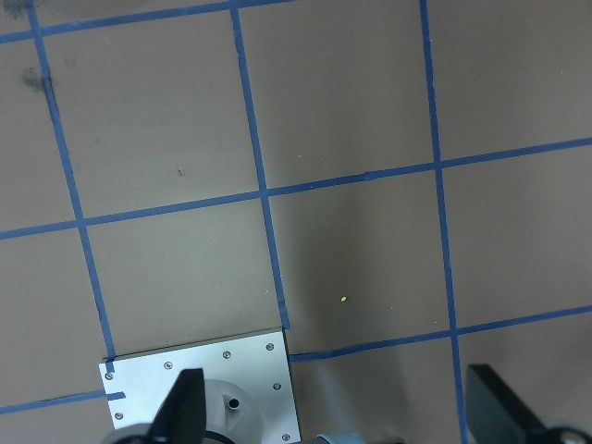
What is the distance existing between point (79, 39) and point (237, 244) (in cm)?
31.9

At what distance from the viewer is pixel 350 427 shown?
0.632 m

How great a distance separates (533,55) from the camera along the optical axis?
56.8 cm

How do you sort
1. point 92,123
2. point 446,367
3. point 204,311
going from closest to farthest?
1. point 92,123
2. point 204,311
3. point 446,367

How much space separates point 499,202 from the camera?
0.597 metres

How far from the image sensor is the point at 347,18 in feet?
1.774

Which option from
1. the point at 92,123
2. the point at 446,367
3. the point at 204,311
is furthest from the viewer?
the point at 446,367

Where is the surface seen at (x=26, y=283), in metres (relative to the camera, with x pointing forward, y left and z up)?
(0.560, 0.361, -0.084)

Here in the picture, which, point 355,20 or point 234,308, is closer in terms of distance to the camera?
point 355,20

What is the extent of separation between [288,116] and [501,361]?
18.73 inches

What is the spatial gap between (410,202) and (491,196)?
0.116 metres

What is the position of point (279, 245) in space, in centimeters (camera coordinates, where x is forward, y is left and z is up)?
(58.1, 2.9, -3.6)

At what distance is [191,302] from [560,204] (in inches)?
21.02

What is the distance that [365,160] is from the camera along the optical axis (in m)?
0.572

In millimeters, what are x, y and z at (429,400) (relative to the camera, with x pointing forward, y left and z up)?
(636, -191, -269)

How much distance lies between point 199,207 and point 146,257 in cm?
9.7

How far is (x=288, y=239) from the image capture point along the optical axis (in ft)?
1.904

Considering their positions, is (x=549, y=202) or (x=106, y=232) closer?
(x=106, y=232)

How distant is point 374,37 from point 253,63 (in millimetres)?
158

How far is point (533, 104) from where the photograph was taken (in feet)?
1.900

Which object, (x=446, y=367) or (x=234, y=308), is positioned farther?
(x=446, y=367)

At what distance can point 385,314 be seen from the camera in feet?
1.998

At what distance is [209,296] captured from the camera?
0.584m
